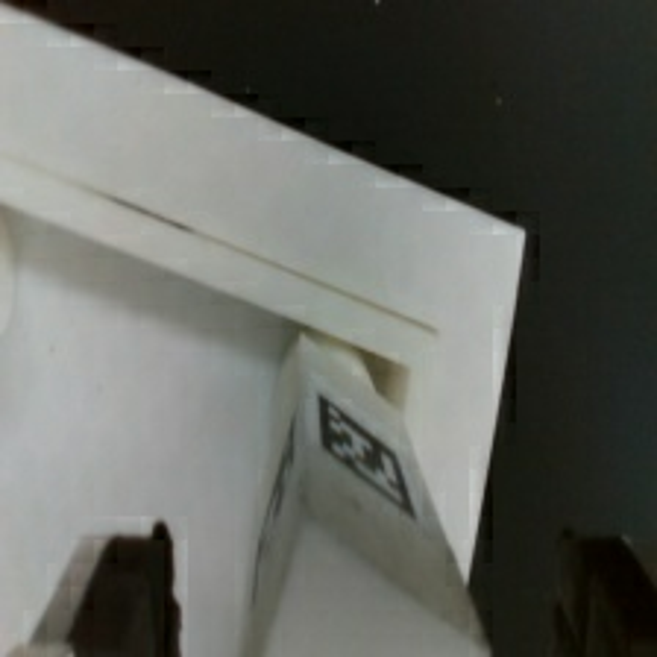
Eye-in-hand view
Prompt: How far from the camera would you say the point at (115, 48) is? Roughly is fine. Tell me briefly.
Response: Looks like 6in.

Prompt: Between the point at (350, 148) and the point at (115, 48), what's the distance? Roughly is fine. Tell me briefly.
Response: Looks like 3in.

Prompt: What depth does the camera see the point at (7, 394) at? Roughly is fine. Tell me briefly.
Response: 6in or so.

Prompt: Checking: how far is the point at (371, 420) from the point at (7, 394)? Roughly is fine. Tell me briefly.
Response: About 5in, straight-line.

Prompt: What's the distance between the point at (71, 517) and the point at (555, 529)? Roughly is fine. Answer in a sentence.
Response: I'd say 7in.

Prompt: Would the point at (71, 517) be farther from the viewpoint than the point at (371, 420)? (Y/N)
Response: Y.

